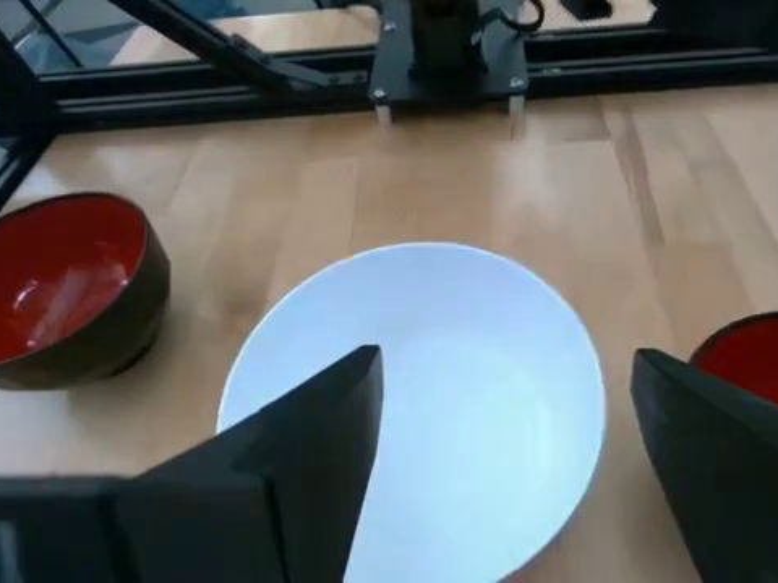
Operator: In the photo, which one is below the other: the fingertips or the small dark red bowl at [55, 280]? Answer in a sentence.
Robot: In the photo, the fingertips are below the small dark red bowl at [55, 280].
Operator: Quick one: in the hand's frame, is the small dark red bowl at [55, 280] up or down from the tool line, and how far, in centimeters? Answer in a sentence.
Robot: The TCP, moving up or down in the end effector's frame to center on the small dark red bowl at [55, 280], needs to go 4.3 cm down.
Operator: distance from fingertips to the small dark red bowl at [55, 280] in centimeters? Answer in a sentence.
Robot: From the end effector fingertips to the small dark red bowl at [55, 280] it is 30.6 cm.
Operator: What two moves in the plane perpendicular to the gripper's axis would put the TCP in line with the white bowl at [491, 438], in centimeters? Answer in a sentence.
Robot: The alignment correction needed for the white bowl at [491, 438] in the end effector's frame is 0.8 cm right and 10.6 cm down.
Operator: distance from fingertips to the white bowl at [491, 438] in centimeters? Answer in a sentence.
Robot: From the end effector fingertips to the white bowl at [491, 438] it is 16.3 cm.
